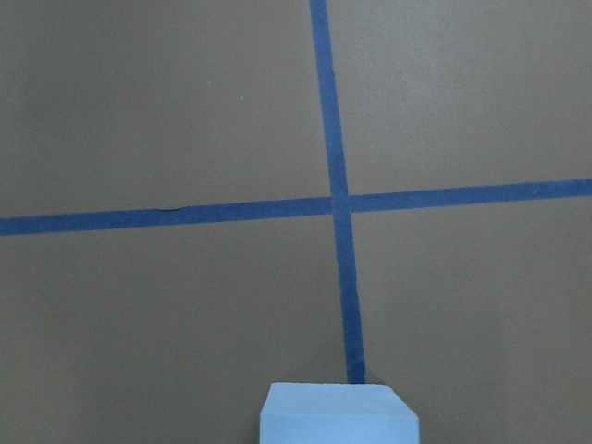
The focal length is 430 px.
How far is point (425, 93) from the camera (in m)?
0.250
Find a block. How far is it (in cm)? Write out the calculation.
Location: (301, 413)
Opposite edges: (261, 413), (413, 413)
Span in pixels = 413 - 261 = 152 px
Real span ≈ 5.9 cm
Depth = focal length × real span / span in pixels = 430 × 5.9 / 152 = 16.7 cm
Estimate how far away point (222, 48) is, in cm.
25.7
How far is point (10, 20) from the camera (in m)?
0.263
